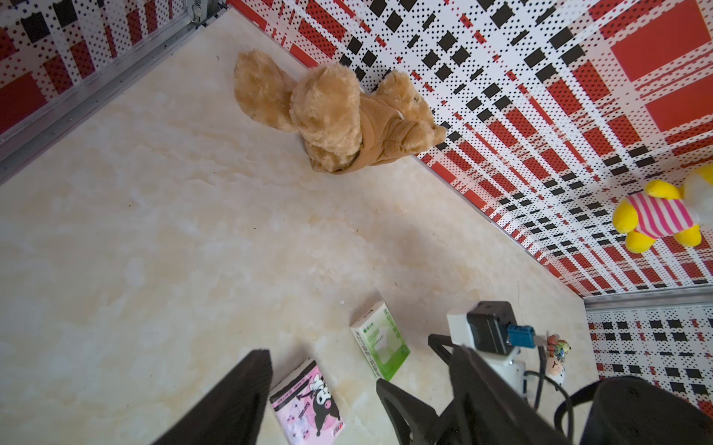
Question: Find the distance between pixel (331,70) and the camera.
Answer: Roughly 216 millimeters.

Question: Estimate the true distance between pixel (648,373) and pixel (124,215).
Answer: Roughly 1149 millimeters.

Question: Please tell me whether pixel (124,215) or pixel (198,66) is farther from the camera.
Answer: Pixel (198,66).

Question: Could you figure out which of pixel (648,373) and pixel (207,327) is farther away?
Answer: Pixel (648,373).

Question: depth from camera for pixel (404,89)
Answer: Roughly 381 millimeters.

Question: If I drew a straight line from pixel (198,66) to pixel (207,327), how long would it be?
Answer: Roughly 309 millimeters.

